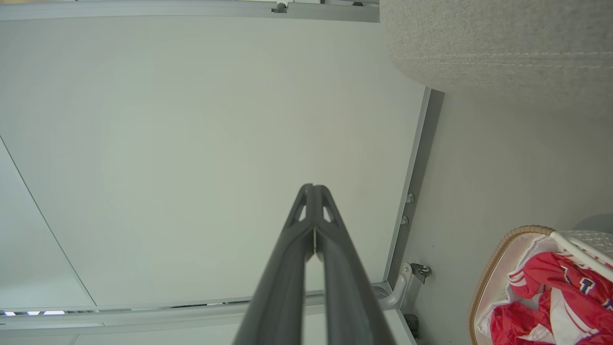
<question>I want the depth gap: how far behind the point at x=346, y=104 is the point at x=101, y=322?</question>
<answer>about 191 mm</answer>
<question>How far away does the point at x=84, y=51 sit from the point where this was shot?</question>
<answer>about 529 mm</answer>
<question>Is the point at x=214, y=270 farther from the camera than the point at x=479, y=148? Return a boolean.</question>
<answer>true</answer>
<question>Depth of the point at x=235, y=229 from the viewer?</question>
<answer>about 801 mm</answer>
